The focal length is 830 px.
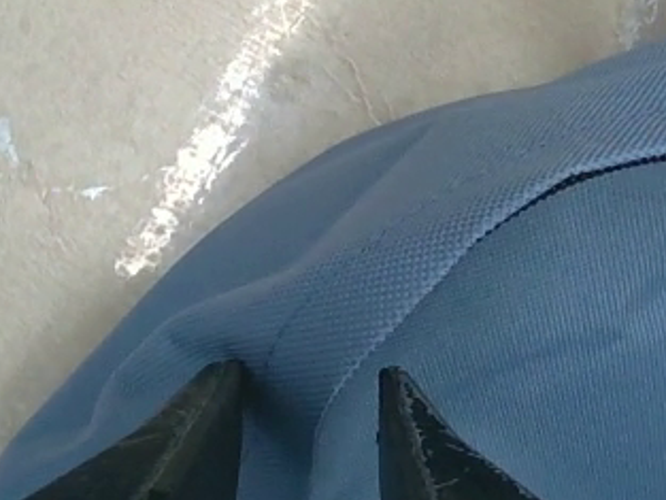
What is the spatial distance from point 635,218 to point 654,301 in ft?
0.069

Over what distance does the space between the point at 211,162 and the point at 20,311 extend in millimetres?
62

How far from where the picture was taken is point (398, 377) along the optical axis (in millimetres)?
138

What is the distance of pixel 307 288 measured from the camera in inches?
5.56

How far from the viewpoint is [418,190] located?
0.143 metres

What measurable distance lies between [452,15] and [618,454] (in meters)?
0.130

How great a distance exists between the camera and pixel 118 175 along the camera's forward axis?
217 mm

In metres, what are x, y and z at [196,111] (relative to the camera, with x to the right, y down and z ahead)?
(-0.036, -0.037, 0.222)

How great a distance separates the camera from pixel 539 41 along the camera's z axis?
0.245 metres

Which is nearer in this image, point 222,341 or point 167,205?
point 222,341

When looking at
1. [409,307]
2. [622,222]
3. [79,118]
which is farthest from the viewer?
[79,118]

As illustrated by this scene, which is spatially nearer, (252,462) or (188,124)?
(252,462)

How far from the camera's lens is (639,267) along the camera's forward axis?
0.646ft

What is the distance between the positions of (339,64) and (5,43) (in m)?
0.087

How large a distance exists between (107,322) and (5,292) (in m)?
0.026

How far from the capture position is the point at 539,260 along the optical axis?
195 millimetres

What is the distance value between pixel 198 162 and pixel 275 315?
0.089 m

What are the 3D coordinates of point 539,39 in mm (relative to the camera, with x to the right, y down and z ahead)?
(61, -63, 245)

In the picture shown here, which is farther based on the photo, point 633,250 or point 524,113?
point 633,250

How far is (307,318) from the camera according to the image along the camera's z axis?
140 millimetres

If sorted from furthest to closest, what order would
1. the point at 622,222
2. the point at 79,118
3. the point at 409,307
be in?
the point at 79,118, the point at 622,222, the point at 409,307

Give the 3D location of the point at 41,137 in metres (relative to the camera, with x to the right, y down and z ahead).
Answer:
(-0.074, -0.029, 0.213)

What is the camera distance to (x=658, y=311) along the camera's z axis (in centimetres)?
19.9
